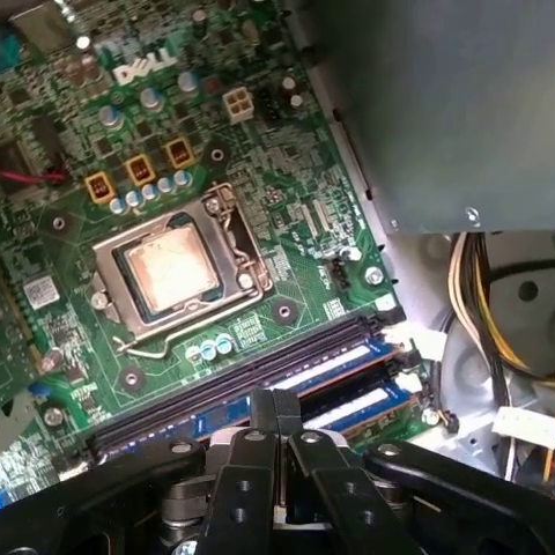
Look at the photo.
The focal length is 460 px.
Q: How much is the width of the CPU socket?
A: 51 millimeters
Q: length the CPU socket please
A: 72 millimeters
Q: Quick one: depth of the CPU socket?
A: 197 millimeters
